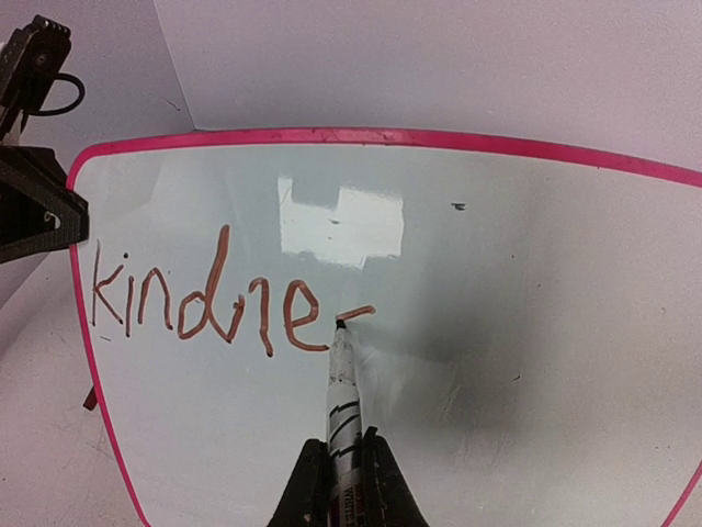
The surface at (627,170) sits 0.104 m from the camera.
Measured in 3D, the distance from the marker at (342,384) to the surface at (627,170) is 0.122 m.
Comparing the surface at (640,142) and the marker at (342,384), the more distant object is the surface at (640,142).
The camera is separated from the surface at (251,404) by 0.160 m.
